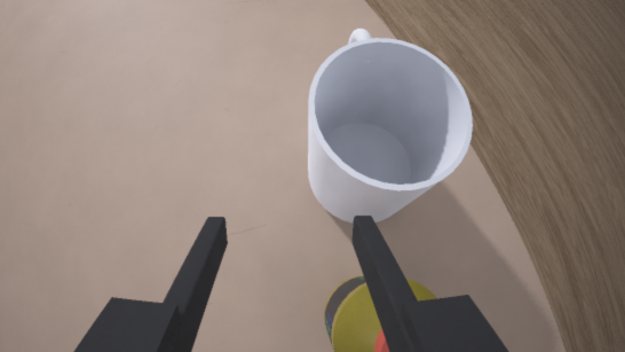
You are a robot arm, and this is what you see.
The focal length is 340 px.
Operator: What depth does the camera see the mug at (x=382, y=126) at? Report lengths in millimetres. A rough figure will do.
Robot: 278 millimetres
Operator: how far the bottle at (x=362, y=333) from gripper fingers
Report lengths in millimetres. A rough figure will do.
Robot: 62 millimetres
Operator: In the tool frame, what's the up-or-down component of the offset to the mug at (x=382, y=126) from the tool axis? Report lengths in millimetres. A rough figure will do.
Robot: Up: 18 millimetres
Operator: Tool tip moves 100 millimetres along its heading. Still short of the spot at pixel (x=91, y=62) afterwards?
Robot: Yes
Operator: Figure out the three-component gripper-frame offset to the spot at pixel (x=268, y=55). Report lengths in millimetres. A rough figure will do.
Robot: Left: 20 millimetres, up: 79 millimetres and forward: 215 millimetres
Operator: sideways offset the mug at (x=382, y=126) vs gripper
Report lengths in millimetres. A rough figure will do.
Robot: Right: 80 millimetres
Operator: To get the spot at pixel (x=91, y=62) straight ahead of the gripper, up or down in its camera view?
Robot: Up
